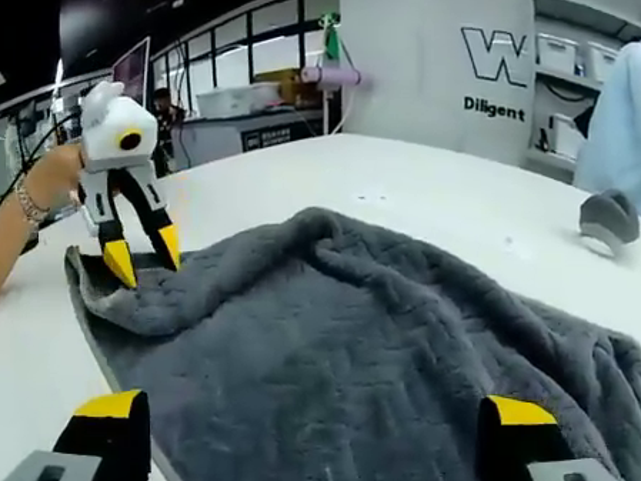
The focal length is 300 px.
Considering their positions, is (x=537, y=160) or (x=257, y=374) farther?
(x=537, y=160)

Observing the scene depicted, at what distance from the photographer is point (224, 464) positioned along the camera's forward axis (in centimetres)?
11.9

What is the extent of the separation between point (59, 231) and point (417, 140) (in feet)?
8.179

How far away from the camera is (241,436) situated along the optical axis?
0.136 meters

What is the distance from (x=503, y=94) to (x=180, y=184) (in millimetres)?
2407

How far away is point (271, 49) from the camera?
3384 mm

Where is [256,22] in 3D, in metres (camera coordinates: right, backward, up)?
(-0.874, -3.330, 3.080)

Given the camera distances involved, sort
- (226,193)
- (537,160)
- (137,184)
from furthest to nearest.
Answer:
(537,160)
(226,193)
(137,184)

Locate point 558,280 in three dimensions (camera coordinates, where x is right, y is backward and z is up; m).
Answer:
(0.275, -0.265, -0.042)

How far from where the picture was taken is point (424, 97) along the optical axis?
2.195 metres

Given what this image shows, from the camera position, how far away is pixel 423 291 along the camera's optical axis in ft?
0.765

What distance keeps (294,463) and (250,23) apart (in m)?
4.682

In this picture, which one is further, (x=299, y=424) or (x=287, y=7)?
(x=287, y=7)

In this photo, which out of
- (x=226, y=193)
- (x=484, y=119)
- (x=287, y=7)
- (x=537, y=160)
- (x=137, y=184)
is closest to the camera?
(x=137, y=184)

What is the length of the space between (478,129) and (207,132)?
85.75 inches

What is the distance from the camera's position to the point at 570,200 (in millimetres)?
529

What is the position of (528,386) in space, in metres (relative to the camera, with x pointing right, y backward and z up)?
(0.142, -0.150, -0.096)

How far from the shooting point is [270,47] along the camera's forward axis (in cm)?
339.2

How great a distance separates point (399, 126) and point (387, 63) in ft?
1.867

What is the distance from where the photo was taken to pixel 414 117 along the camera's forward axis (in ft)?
7.518

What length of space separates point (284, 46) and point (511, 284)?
3.979 meters

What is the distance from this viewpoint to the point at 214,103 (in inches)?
81.27

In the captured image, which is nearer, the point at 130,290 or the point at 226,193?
the point at 130,290
